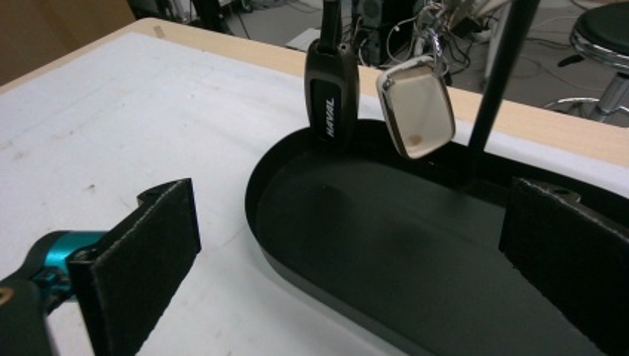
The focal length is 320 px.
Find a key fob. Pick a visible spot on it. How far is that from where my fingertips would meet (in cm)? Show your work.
Where the fingertips would meet: pixel (339, 202), depth ≈ 11.2 cm
Key fob: pixel (331, 76), depth ≈ 21.2 cm
Forward = object depth - fingertip depth = 21.2 - 11.2 = 10.0 cm
Right of the fingertips ≈ 0.3 cm
Down from the fingertips ≈ -7.5 cm
Straight-line distance = √(forward² + right² + down²) = √(10.0² + 0.3² + (-7.5)²) = 12.5 cm
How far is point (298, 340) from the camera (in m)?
0.200
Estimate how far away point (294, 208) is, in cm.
26.5
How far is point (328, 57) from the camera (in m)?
0.205
